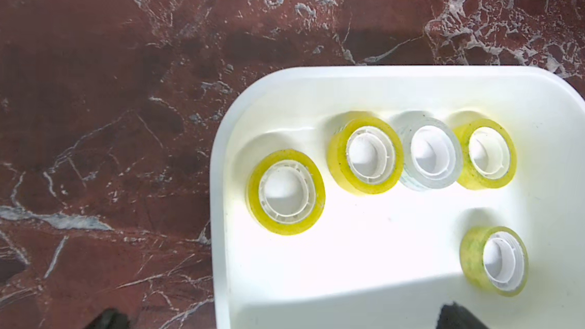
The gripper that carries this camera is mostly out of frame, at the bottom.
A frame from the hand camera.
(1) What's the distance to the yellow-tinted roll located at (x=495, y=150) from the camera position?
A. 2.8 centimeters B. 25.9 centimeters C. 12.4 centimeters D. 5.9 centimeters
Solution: B.
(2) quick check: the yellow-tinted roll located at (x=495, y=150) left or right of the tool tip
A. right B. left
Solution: A.
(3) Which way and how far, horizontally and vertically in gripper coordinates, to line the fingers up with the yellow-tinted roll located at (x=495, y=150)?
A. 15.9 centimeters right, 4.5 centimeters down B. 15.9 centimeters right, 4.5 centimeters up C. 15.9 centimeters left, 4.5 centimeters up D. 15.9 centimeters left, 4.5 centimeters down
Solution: A.
